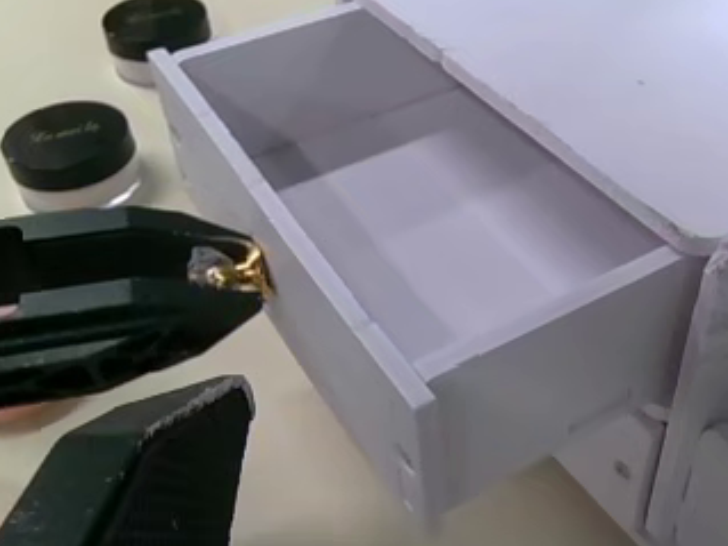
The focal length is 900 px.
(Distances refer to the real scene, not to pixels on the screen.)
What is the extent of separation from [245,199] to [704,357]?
11.5 centimetres

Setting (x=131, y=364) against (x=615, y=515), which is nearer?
(x=131, y=364)

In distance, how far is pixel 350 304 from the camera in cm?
18.5

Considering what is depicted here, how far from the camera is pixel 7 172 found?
437 millimetres

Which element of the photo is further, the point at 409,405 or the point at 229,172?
the point at 229,172

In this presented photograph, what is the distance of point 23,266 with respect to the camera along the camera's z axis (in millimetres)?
227

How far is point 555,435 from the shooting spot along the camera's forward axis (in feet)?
0.64

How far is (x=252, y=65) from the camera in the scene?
0.890 ft

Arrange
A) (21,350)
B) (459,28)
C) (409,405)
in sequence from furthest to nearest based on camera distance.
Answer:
1. (459,28)
2. (21,350)
3. (409,405)

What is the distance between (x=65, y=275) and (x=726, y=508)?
0.18m

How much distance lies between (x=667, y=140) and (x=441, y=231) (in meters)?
0.07

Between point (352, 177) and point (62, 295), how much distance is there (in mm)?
98

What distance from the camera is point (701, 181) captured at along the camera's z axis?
19.5 cm

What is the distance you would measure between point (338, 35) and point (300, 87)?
0.02 metres

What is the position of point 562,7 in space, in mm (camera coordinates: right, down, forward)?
(58, -77, 261)

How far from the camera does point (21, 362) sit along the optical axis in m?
0.21

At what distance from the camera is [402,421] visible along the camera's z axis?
0.17m

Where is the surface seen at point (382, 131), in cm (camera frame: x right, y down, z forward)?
(0.6, -4.5, 29.3)

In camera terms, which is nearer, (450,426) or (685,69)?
(450,426)

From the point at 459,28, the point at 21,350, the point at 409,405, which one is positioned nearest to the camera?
the point at 409,405

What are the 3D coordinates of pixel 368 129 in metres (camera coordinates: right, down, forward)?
(0.002, -0.046, 0.295)

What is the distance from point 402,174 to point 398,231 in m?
0.03

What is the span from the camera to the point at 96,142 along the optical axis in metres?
0.40
